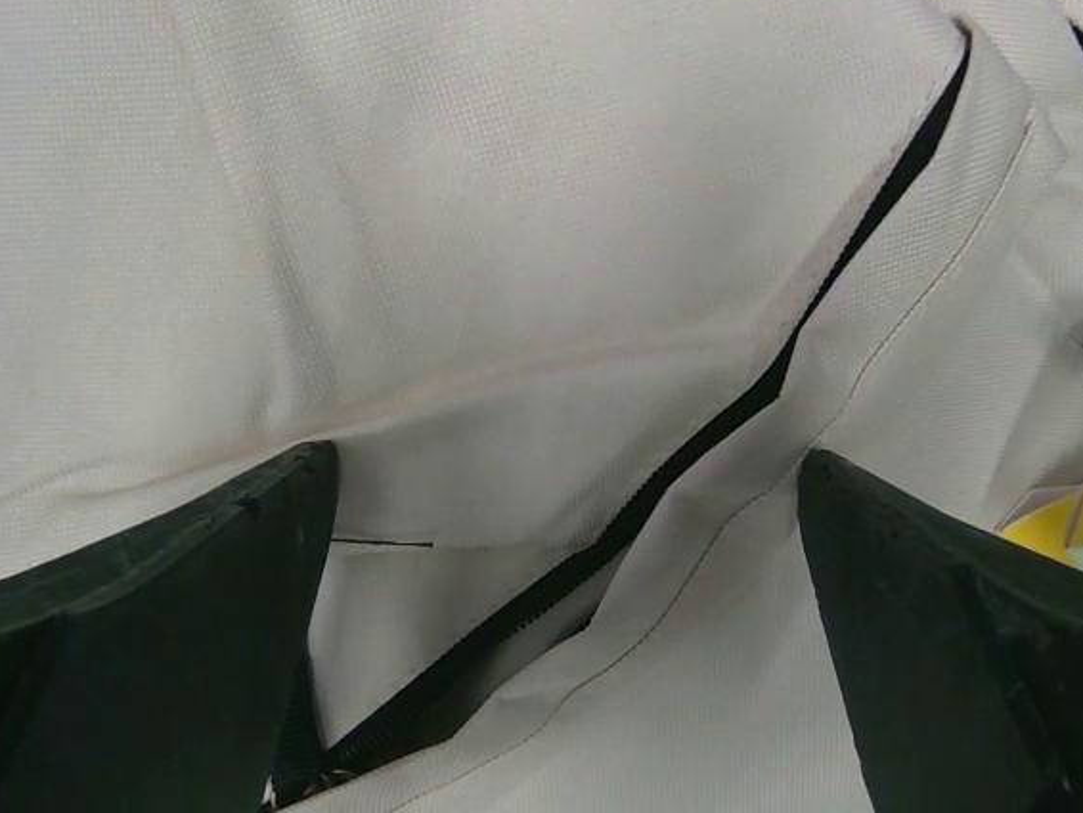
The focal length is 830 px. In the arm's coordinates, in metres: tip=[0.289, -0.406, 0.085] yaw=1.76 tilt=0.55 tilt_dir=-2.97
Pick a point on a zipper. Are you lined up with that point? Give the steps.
Zipper: pixel (379, 741)
Where the gripper would land: (563, 458)
Error right in the picture ~ -0.036 m
Error up in the picture ~ -0.057 m
Picture right, in the arm's axes = (cos(yaw), sin(yaw)) = (cos(1.76), sin(1.76)) = (-0.188, 0.982)
Picture up, in the arm's axes = (-sin(yaw), cos(yaw)) = (-0.982, -0.188)
Move = error right * picture right + error up * picture up = -0.036 * (-0.188, 0.982) + (-0.057) * (-0.982, -0.188) = (0.063, -0.025) m
Target = tip + move = (0.289, -0.406) + (0.063, -0.025) = (0.352, -0.431) m
Distance to move = sqrt(0.063**2 + (-0.025)**2) = 0.068 m
Lined up (within 0.02 m)? 0.068 >= 0.02, so no
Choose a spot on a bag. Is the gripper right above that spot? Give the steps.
Bag: pixel (576, 199)
Where the gripper would land: (563, 458)
Error right in the picture ~ 0.002 m
Error up in the picture ~ 0.044 m
Picture right, in the arm's axes = (cos(yaw), sin(yaw)) = (cos(1.76), sin(1.76)) = (-0.188, 0.982)
Picture up, in the arm's axes = (-sin(yaw), cos(yaw)) = (-0.982, -0.188)
Move = error right * picture right + error up * picture up = 0.002 * (-0.188, 0.982) + 0.044 * (-0.982, -0.188) = (-0.044, -0.006) m
Target = tip + move = (0.289, -0.406) + (-0.044, -0.006) = (0.245, -0.412) m
Distance to move = sqrt((-0.044)**2 + (-0.006)**2) = 0.044 m
Lined up (within 0.02 m)? 0.044 >= 0.02, so no
